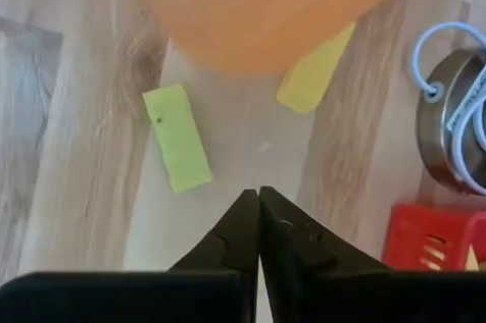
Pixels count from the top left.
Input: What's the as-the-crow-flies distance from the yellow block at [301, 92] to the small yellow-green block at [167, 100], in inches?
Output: 2.7 in.
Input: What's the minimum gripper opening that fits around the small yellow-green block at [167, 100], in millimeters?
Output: 19 mm.
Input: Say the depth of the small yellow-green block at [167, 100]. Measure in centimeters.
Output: 15.9 cm.
